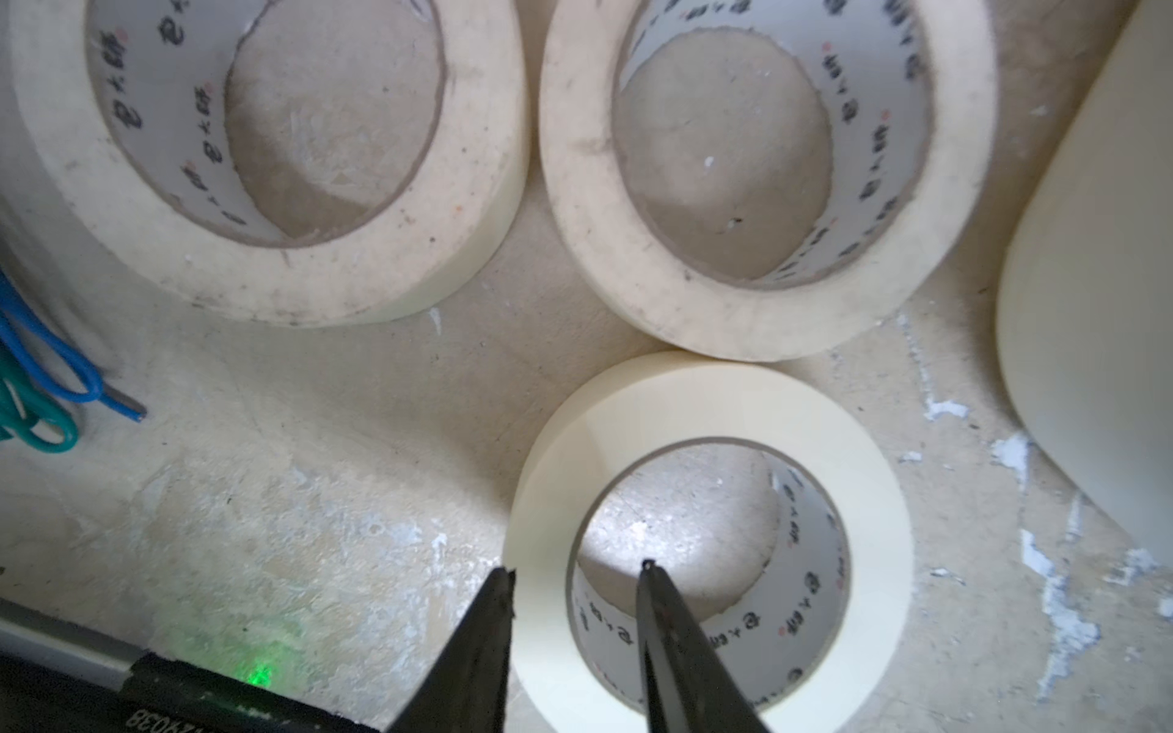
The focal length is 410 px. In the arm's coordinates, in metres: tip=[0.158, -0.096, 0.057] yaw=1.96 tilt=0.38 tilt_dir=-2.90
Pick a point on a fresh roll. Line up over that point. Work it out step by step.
Fresh roll: pixel (710, 399)
Going straight down, the gripper lands at: (579, 547)
Error right in the picture: about 0.035 m
Error up in the picture: about 0.039 m
Picture right, in the arm's axes = (cos(yaw), sin(yaw)) = (cos(1.96), sin(1.96)) = (-0.379, 0.925)
Picture up, in the arm's axes = (-sin(yaw), cos(yaw)) = (-0.925, -0.379)
Move = error right * picture right + error up * picture up = 0.035 * (-0.379, 0.925) + 0.039 * (-0.925, -0.379) = (-0.049, 0.018) m
New position = tip + move = (0.158, -0.096) + (-0.049, 0.018) = (0.109, -0.078) m
Distance to move = sqrt((-0.049)^2 + 0.018^2) = 0.052 m
Lined up before moving (within 0.02 m)? 0.052 >= 0.02, so no
